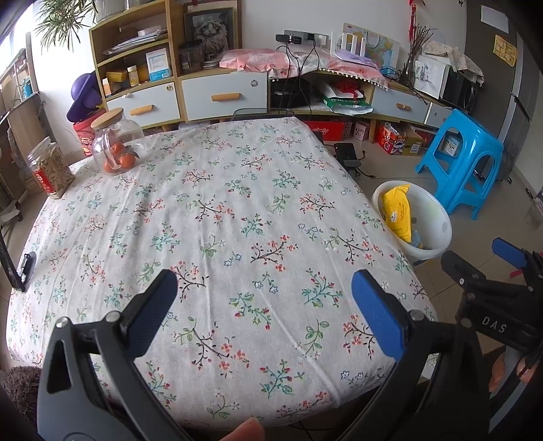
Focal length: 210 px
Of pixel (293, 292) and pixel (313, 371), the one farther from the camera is pixel (293, 292).
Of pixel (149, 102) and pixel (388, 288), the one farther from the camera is pixel (149, 102).
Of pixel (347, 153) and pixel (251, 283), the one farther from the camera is pixel (347, 153).
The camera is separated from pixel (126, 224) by 28.2 centimetres.
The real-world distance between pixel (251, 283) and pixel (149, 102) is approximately 90.8 centimetres.
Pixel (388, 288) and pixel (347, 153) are 69.8 centimetres apart.
